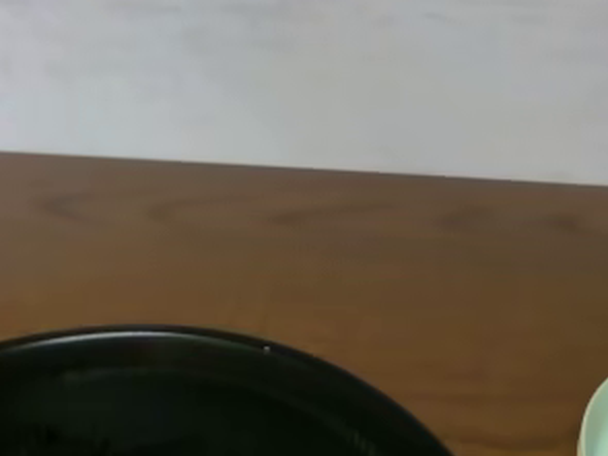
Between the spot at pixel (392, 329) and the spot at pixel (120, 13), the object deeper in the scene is the spot at pixel (120, 13).
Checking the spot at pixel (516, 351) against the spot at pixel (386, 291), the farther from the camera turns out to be the spot at pixel (386, 291).
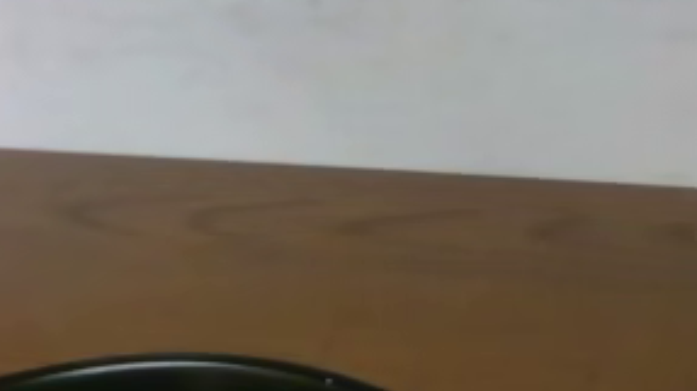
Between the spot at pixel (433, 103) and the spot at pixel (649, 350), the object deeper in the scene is the spot at pixel (433, 103).
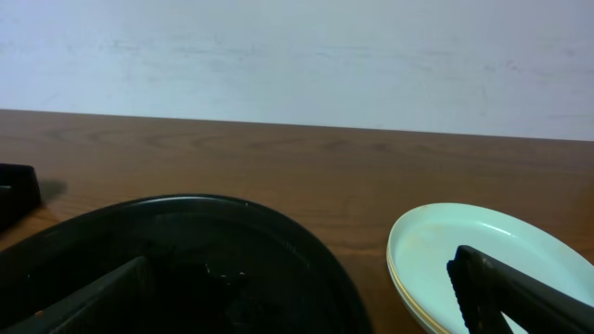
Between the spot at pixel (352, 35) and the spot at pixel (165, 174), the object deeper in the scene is the spot at pixel (352, 35).
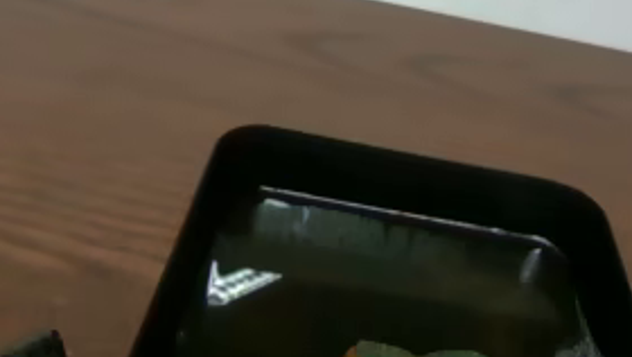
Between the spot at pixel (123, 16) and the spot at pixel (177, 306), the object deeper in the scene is the spot at pixel (123, 16).
